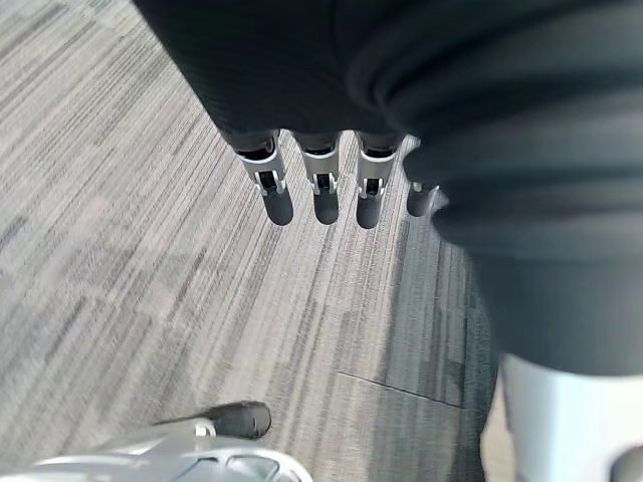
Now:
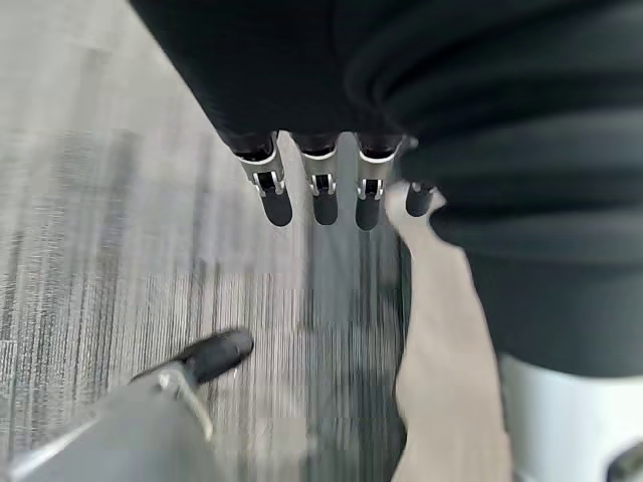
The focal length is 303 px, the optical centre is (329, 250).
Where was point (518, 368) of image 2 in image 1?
on the gripper
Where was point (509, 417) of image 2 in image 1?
on the gripper
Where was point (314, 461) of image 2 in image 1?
out of view
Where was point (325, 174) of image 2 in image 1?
on the gripper
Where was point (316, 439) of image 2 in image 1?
out of view
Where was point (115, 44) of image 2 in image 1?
hidden
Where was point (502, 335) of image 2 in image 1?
on the gripper
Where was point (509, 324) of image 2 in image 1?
on the gripper
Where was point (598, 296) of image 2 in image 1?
on the gripper
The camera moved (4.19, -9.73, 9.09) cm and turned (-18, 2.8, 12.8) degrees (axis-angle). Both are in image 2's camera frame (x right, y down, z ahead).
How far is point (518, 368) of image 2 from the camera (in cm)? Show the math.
In image 1: it moves with the camera, so can't triangulate
Depth ≈ 6.6 cm
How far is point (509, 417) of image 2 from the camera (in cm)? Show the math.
In image 1: it moves with the camera, so can't triangulate
Depth ≈ 6.9 cm
